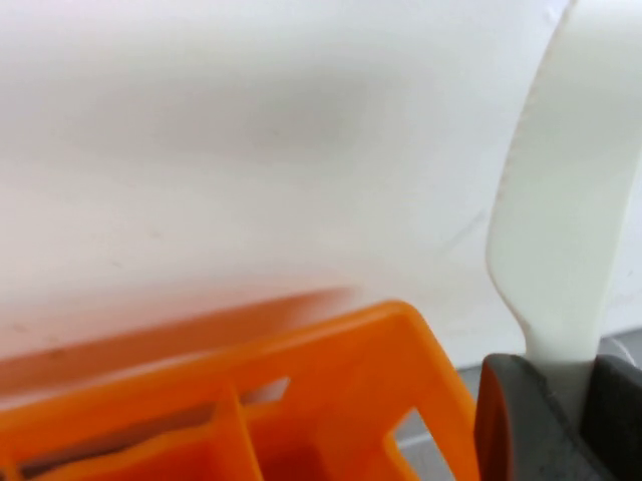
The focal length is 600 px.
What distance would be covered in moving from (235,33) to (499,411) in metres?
0.17

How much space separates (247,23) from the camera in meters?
0.22

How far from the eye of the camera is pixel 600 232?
0.396ft

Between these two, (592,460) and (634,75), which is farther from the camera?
(634,75)

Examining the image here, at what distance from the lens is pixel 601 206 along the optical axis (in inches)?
4.71

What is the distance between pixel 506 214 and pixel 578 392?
36mm

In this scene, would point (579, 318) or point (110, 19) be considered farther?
point (110, 19)

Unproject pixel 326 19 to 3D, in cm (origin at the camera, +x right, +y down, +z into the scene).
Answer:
(0.3, -8.7, 22.9)

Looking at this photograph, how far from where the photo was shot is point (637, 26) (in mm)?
110

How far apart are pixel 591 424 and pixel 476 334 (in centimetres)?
32.1

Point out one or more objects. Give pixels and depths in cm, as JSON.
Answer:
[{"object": "white knife", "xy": [566, 200], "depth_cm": 12.0}]

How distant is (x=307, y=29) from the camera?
0.751 ft

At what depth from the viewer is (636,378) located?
100mm

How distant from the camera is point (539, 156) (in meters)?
0.12

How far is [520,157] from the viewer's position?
11.9cm

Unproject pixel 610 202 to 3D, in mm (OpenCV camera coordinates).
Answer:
(57, -9, 119)

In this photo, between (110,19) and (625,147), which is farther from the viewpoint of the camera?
(110,19)
